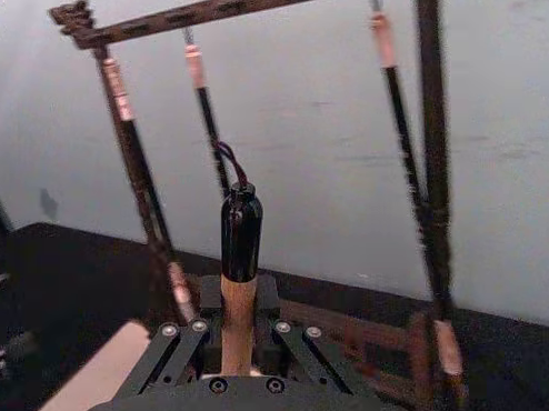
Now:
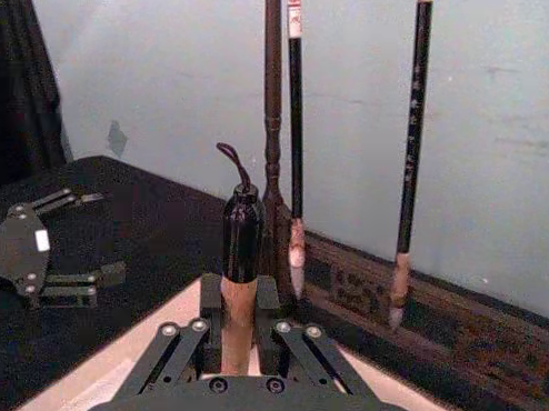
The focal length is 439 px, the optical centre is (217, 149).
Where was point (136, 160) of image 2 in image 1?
[68, 221]
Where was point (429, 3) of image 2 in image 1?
[202, 88]
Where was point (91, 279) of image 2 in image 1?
[0, 353]
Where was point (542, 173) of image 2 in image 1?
[374, 181]
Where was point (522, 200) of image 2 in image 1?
[367, 204]
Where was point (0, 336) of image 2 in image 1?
out of view
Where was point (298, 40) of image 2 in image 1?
[132, 121]
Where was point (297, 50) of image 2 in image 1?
[133, 129]
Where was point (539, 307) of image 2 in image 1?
[404, 289]
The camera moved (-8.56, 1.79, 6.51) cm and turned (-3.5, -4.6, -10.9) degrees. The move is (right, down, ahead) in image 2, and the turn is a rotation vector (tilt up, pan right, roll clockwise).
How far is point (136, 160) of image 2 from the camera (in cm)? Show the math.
Same point in image 1: (68, 221)
Lens distortion: small
Corrected for the turn = (68, 221) rotated by (3.5, 4.6, 10.9) degrees = (99, 167)
Disparity in x = 99 - 136 = -37 px
Pixels from centre = 99 - 217 = -118 px
Depth = (focal length × move right - pixels from centre × move ahead) / disparity = (439 × (-8.56) - (-118) × 6.51) / (-37) = (-3757.84 - (-768.18)) / (-37) = -2989.66 / (-37) = 80.8 cm
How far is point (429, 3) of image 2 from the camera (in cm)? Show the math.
Same point in image 1: (202, 88)
Lens distortion: small
Corrected for the turn = (202, 88) rotated by (3.5, 4.6, 10.9) degrees = (252, 62)
Disparity in x = 252 - 429 = -177 px
Pixels from centre = 252 - 217 = 35 px
Depth = (focal length × move right - pixels from centre × move ahead) / disparity = (439 × (-8.56) - 35 × 6.51) / (-177) = (-3757.84 - 227.85) / (-177) = -3985.69 / (-177) = 22.5 cm
